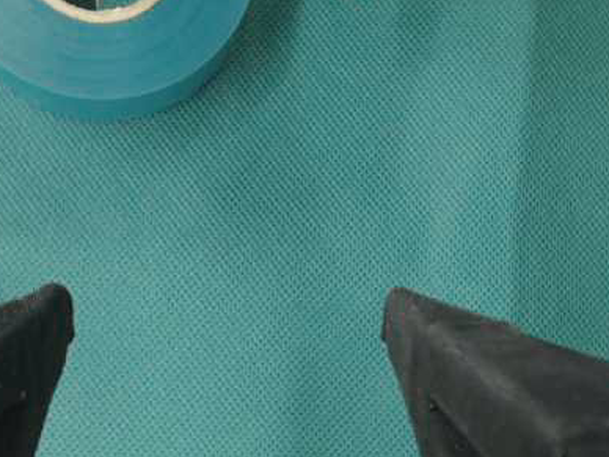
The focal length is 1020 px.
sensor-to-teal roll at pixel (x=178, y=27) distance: 232 millimetres
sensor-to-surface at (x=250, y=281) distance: 242 millimetres
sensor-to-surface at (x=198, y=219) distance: 243 millimetres
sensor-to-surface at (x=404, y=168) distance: 253 millimetres
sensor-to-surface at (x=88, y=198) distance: 239 millimetres
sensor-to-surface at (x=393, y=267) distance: 248 millimetres
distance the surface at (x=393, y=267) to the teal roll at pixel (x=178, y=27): 76 millimetres
